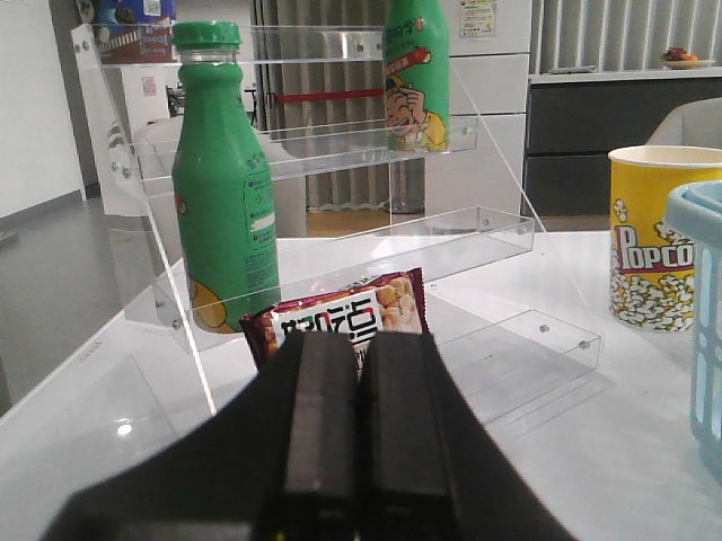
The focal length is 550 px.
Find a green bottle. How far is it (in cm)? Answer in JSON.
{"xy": [227, 192], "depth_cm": 35.8}
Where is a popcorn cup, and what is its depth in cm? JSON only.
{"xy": [654, 241], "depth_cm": 54.3}
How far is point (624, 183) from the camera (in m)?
0.550
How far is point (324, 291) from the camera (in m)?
0.402
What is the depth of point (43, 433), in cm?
45.3
